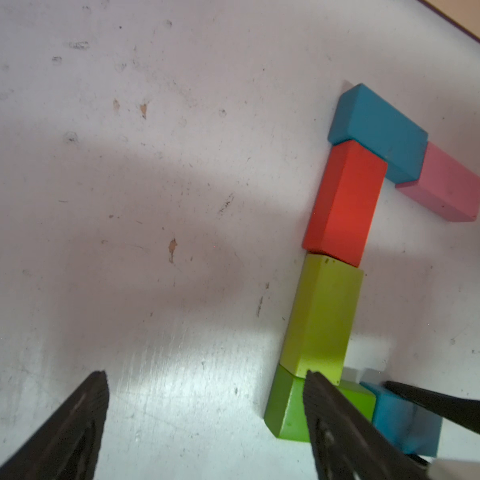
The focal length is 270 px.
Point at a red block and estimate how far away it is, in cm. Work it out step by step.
Position in the image: (355, 171)
Edge pixels: (330, 256), (362, 147)
Size in pixels = √((362 − 330)² + (256 − 147)²) = 114 px
Real size ≈ 5.9 cm
Depth = focal length × real size / size in pixels = 270 × 5.9 / 114 = 14.0 cm
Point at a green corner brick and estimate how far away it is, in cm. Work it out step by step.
Position in the image: (318, 335)
Edge pixels: (291, 311), (352, 325)
Size in pixels = √((352 − 291)² + (325 − 311)²) = 63 px
Real size ≈ 3.3 cm
Depth = focal length × real size / size in pixels = 270 × 3.3 / 63 = 14.1 cm
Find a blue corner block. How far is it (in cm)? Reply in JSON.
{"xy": [368, 122], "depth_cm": 14.9}
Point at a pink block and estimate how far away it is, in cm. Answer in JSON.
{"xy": [448, 187], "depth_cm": 16.9}
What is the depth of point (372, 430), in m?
0.068
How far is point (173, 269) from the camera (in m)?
0.128
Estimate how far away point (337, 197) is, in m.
0.142
